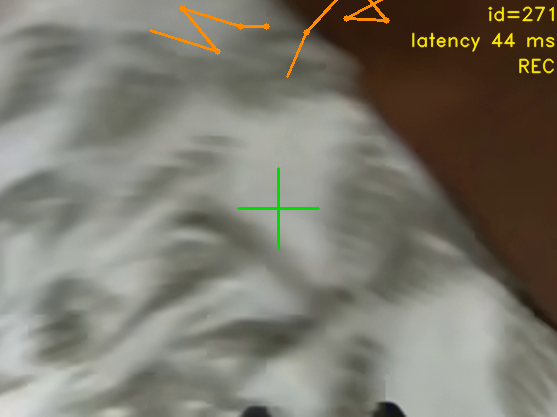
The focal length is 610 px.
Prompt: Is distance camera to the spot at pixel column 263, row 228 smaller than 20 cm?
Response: Nope

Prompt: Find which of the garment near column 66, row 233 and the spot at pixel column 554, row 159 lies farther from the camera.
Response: garment near column 66, row 233

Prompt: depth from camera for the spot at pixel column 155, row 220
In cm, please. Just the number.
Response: 33.7

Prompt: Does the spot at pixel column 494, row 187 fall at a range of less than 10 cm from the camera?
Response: Nope

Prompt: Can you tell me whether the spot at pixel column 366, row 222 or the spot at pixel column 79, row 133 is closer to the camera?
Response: spot at pixel column 366, row 222

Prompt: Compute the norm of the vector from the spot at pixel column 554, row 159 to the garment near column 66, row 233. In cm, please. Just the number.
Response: 26.5

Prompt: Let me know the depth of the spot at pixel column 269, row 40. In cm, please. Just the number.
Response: 33.0

